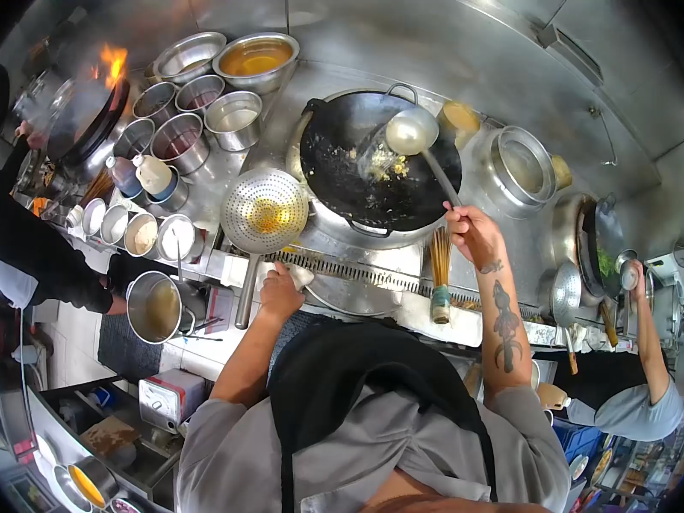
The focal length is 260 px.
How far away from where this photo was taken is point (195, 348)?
4.276ft

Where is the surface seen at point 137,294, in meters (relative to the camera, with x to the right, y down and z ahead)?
(-0.790, 0.142, 0.784)

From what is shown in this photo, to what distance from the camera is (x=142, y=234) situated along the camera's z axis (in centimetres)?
60.5

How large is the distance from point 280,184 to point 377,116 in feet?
1.19

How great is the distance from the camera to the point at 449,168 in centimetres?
65.9

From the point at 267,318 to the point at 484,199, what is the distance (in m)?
0.85

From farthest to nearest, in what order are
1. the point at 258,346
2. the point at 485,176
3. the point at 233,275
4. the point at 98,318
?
1. the point at 98,318
2. the point at 485,176
3. the point at 233,275
4. the point at 258,346

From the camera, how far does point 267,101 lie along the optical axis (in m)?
0.74

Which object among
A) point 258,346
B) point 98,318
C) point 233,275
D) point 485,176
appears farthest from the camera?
point 98,318

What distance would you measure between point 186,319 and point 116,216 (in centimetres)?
43.9

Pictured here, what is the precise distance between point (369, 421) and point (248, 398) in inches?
9.55

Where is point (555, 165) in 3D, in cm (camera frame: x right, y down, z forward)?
(93.8, -40.5, 81.8)

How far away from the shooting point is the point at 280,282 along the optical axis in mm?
567

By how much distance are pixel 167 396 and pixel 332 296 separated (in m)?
0.98

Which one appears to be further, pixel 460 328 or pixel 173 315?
pixel 173 315

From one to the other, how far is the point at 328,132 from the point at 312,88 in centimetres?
38.0

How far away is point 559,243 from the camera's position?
0.88 meters

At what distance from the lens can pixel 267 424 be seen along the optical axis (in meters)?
0.24

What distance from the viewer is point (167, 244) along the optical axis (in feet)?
1.95

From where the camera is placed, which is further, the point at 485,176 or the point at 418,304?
the point at 485,176

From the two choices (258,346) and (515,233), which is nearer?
(258,346)

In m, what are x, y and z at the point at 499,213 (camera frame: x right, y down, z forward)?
(0.604, -0.166, 0.870)

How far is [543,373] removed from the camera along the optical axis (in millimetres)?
725
